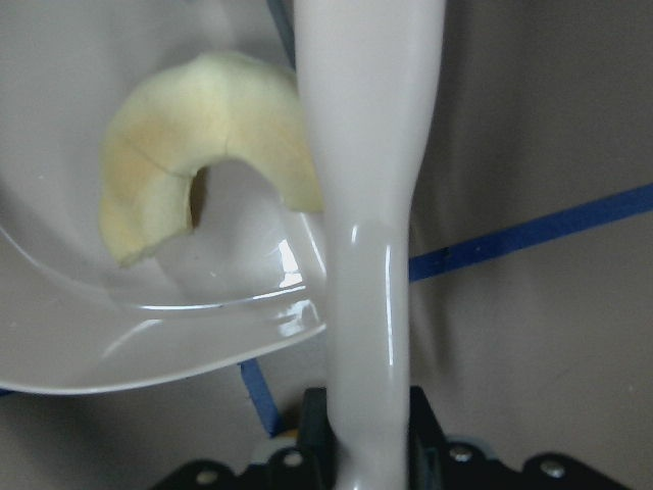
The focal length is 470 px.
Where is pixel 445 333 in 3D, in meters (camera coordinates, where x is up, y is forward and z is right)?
(-0.038, 0.196, 0.047)

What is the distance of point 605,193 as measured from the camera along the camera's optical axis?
0.173 metres

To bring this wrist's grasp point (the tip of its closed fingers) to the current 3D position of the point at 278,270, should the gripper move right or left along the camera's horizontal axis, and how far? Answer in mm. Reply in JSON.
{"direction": "left", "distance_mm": 32}

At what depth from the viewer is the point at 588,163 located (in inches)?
6.73

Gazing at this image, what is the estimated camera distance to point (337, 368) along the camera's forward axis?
121 mm

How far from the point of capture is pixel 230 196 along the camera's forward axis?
174 mm

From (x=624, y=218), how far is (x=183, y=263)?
168mm

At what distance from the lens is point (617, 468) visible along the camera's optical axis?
0.201 m

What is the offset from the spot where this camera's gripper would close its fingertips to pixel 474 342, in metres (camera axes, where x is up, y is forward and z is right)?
(0.018, 0.036, 0.048)

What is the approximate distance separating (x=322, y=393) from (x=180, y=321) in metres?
0.071

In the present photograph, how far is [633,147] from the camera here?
0.167 meters

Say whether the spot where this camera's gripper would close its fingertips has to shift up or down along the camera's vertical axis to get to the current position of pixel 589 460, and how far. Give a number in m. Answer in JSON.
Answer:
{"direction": "down", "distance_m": 0.034}

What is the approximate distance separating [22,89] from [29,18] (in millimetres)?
26

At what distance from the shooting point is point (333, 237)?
0.118 meters

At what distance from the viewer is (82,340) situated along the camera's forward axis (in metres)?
0.181

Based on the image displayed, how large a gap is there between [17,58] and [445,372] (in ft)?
0.687

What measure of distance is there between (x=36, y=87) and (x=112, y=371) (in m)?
0.113

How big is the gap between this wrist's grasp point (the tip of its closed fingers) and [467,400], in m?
0.064

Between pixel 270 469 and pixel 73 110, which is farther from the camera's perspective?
pixel 73 110

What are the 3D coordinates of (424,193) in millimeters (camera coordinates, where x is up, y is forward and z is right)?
(19, 182, 36)

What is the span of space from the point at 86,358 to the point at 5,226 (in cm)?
7.3

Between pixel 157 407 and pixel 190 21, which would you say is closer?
pixel 190 21

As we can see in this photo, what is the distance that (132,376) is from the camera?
0.173m

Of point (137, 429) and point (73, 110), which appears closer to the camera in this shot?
point (73, 110)

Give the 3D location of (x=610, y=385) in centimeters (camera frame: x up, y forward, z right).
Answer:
(-5.9, 19.2, 11.4)

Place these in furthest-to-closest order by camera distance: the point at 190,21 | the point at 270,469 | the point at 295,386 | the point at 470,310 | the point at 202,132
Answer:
1. the point at 295,386
2. the point at 470,310
3. the point at 190,21
4. the point at 202,132
5. the point at 270,469

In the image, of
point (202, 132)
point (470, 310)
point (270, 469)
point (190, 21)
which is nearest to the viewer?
point (270, 469)
